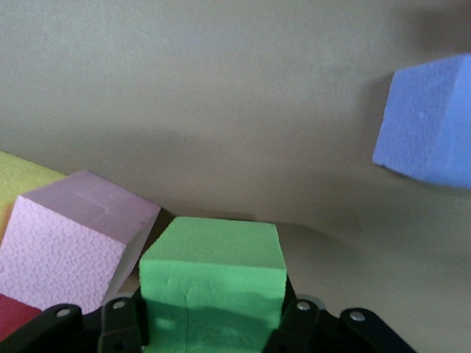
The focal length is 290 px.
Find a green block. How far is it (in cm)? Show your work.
Position in the image: (212, 273)
Edge pixels: (140, 285), (285, 285)
Span in pixels = 285 - 140 = 145 px
Real span: about 5.9 cm
Distance = focal length * real span / span in pixels = 290 * 5.9 / 145 = 11.8 cm
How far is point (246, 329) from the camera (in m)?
0.119
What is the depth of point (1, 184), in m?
0.159
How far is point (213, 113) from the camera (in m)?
0.187
